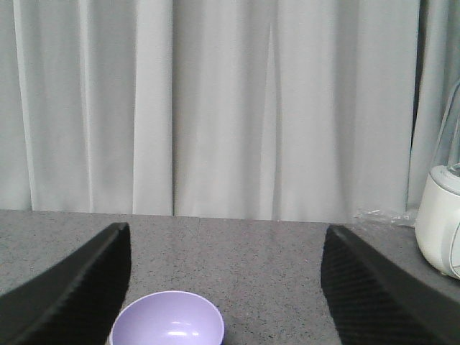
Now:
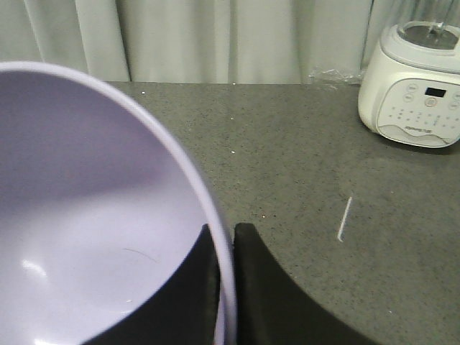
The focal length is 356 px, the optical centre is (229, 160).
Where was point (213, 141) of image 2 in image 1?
[269, 278]
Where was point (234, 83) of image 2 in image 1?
[279, 219]
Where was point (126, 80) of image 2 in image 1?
[170, 213]
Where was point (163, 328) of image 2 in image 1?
on the gripper
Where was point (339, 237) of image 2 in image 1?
out of view
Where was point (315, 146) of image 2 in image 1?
hidden
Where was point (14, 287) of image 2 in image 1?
out of view
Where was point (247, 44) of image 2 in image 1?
[292, 182]
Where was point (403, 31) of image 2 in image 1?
[455, 170]
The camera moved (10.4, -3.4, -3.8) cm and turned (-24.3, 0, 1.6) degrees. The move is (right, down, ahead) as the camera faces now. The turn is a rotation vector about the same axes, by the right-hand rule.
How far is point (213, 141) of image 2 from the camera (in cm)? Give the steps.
Match in image 1: (269, 278)
Lens distortion: small
Without the rotation = (269, 278) rotated by (24.3, 0, -1.6) degrees = (268, 122)
Parallax in x = 268 − 213 = 55 px
Pixels from centre = 268 − 229 = 39 px
Depth = (focal length × move right − pixels from centre × move ahead) / parallax = (356 × 10.4 − 39 × (-3.8)) / 55 = (3702.4 − (-148.2)) / 55 = 3850.6 / 55 = 70.0 cm
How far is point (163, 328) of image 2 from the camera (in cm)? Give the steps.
Match in image 1: it moves with the camera, so can't triangulate
Depth by eye ≈ 6.2 cm
